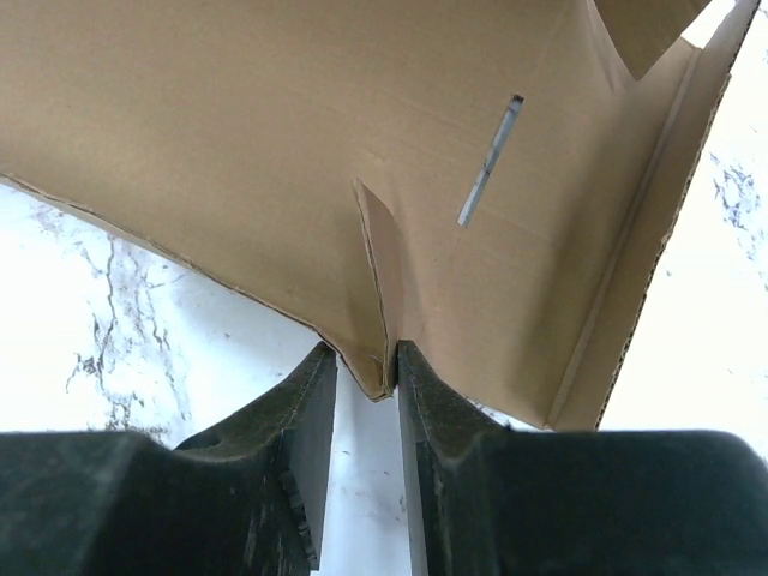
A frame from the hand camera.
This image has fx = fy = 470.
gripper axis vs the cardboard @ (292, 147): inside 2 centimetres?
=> No.
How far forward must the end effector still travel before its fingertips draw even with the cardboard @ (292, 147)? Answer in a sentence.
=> Ignoring sideways offset, the cardboard @ (292, 147) is ahead of the fingertips along the approach axis by 8 centimetres.
